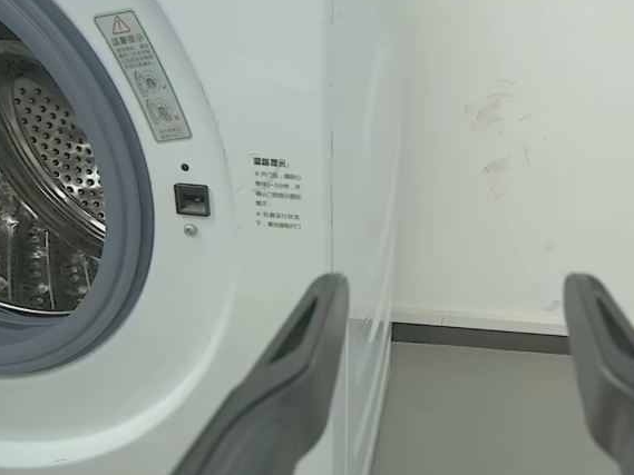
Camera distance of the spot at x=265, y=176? 0.371 metres.
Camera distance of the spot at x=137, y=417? 0.498 metres.
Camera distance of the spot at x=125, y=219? 0.429 metres.
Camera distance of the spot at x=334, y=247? 0.385 metres.
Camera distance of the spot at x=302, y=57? 0.337 metres.
